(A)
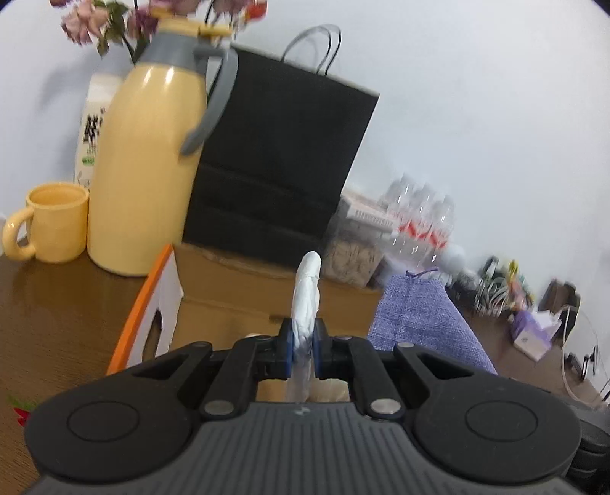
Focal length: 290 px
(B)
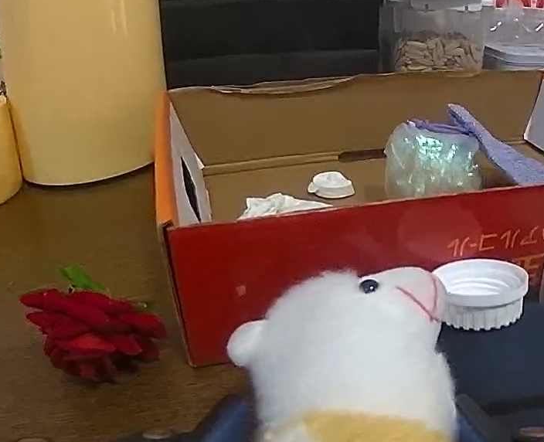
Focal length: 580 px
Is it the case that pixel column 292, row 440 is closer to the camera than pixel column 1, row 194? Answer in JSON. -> {"value": true}
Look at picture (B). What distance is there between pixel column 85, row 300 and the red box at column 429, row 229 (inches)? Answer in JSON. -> {"value_in": 5.6}
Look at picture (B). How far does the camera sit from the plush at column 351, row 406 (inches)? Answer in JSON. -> {"value_in": 4.6}
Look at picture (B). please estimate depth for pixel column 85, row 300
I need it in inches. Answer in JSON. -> {"value_in": 8.6}
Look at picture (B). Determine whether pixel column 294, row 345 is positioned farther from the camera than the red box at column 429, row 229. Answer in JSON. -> {"value": false}
